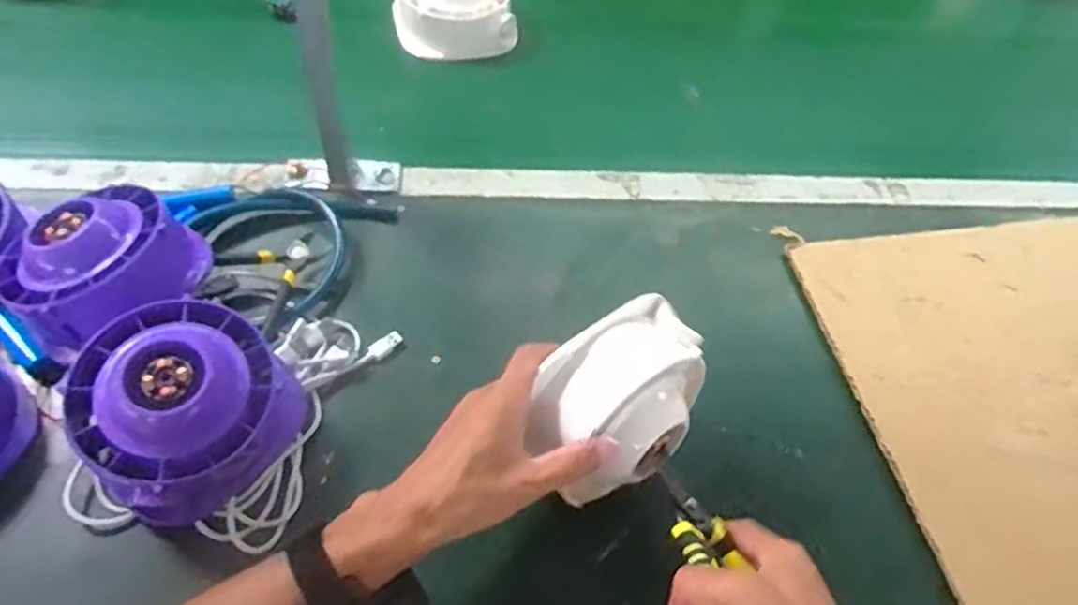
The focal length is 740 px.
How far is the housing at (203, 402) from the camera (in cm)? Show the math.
Edge pixels: (93, 474), (261, 335)
Physical size ≈ 14.8 cm
Size in pixels = √((261 - 93)² + (474 - 335)²) = 218 px
Depth = focal length × physical size / size in pixels = 740 × 14.8 / 218 = 50.2 cm
